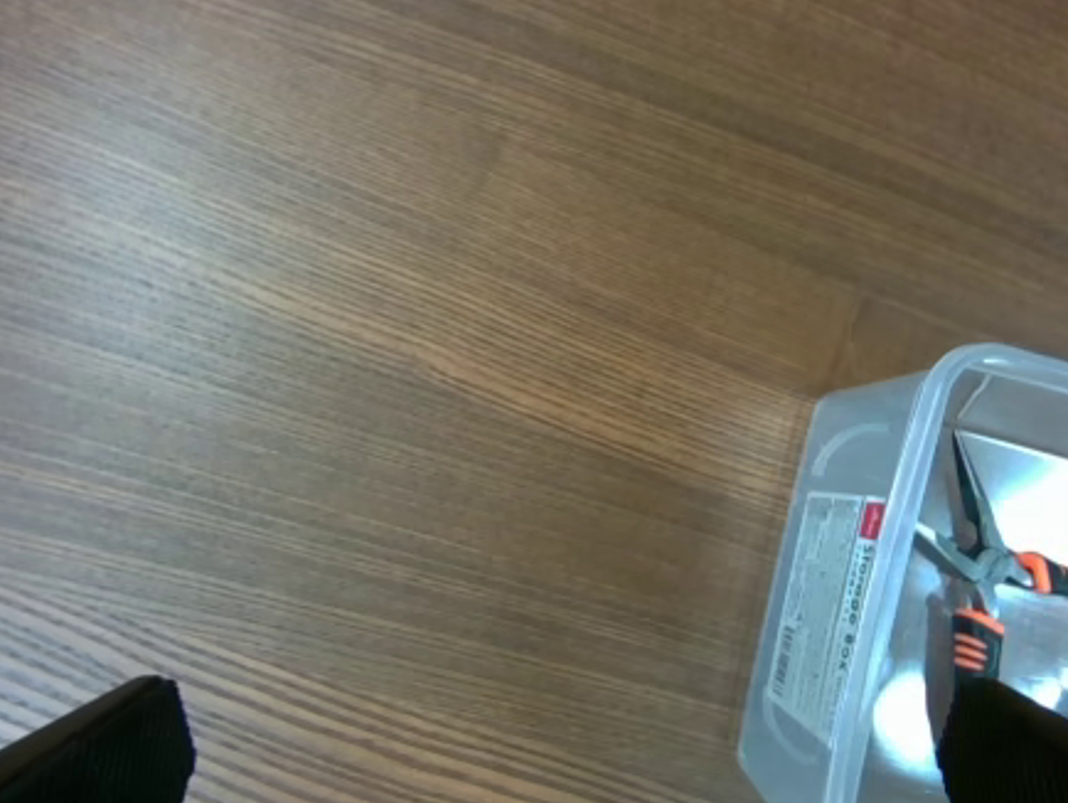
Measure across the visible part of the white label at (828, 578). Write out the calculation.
True span: about 7.9 cm
Edge pixels: (798, 719), (846, 495)
Span in the image = sqrt((846 - 798)^2 + (719 - 495)^2) = 229 px
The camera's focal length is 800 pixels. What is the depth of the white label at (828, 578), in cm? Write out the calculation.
Depth = focal length * true span / span in the image = 800 * 7.9 / 229 = 27.6 cm
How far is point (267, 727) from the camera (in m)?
0.30
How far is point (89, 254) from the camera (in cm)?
28.8
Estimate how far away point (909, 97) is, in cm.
34.5
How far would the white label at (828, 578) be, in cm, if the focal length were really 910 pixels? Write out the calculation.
Depth = focal length * true span / span in the image = 910 * 7.9 / 229 = 31.4 cm
